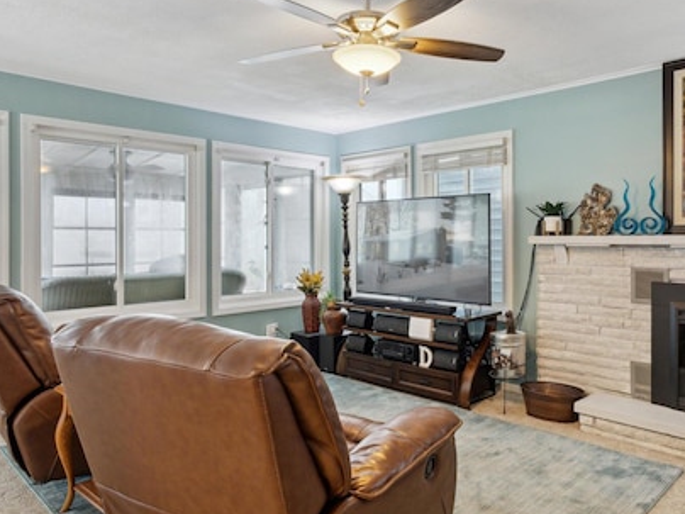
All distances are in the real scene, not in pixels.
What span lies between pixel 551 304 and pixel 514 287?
41 cm

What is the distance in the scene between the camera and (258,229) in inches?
213

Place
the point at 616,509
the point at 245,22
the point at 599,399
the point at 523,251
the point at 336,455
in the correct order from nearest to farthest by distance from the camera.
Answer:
the point at 336,455 → the point at 616,509 → the point at 245,22 → the point at 599,399 → the point at 523,251

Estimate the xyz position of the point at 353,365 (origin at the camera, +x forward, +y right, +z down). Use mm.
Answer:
(4755, 115, 946)

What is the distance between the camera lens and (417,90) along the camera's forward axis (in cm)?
415

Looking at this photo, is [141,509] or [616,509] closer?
[141,509]

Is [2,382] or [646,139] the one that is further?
[646,139]

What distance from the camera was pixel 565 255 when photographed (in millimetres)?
3801

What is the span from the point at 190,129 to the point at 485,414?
3430mm

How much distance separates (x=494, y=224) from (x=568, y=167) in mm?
794

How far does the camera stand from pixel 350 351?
4796mm

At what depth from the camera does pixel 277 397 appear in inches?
49.9

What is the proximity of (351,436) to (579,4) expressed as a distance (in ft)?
7.56

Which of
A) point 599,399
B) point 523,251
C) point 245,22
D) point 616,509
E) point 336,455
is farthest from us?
point 523,251

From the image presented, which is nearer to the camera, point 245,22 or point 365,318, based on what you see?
point 245,22

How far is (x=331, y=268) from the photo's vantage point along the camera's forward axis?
19.3 feet

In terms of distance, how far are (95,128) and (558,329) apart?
12.7 feet

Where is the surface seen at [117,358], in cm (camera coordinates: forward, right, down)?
(152, -59, 27)

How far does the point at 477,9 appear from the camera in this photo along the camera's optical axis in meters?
2.62

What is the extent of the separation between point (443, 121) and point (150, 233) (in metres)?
2.75

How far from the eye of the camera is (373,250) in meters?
4.88

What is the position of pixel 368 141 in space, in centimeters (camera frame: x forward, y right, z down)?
(556, 29, -122)

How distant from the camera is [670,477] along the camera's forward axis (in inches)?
104
